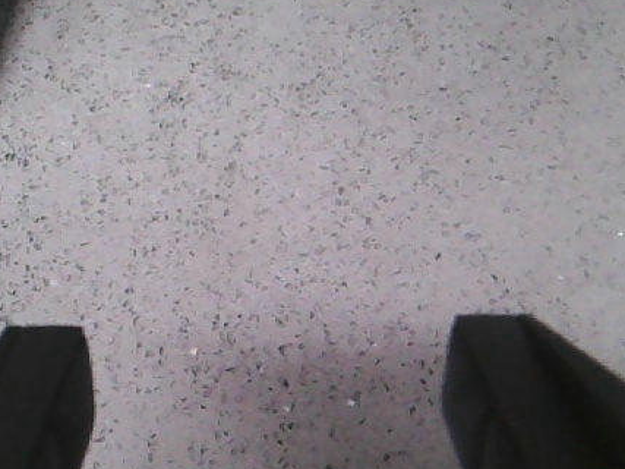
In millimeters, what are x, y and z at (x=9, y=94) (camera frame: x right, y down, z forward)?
(-115, -53, 264)

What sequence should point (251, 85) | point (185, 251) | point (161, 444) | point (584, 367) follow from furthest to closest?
1. point (251, 85)
2. point (185, 251)
3. point (161, 444)
4. point (584, 367)

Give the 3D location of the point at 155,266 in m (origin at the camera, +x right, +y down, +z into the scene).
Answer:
(-0.055, 0.011, 0.252)

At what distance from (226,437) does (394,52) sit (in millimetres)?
162

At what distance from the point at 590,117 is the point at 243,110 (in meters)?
0.138

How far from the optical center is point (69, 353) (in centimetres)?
11.5

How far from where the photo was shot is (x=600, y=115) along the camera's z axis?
29.6 cm

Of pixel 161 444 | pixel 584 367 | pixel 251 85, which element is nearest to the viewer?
pixel 584 367

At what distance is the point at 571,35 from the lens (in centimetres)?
30.7

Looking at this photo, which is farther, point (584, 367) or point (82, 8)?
point (82, 8)

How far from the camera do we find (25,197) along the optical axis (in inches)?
9.94

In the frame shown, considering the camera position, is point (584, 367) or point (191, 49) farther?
point (191, 49)

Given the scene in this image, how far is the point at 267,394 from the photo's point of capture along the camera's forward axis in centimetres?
24.4

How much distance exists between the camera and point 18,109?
26.2cm

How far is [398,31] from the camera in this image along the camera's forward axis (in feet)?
0.973

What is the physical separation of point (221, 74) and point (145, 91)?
0.101 feet

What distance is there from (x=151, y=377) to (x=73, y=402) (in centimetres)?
12.9

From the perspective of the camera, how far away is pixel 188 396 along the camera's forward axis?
24.0 cm

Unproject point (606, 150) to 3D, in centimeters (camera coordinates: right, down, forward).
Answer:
(11.4, -3.3, 29.1)

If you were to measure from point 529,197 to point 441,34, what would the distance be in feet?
0.249

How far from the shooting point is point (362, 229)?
0.267 metres

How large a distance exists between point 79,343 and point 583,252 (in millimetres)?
209

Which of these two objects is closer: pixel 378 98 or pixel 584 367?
pixel 584 367
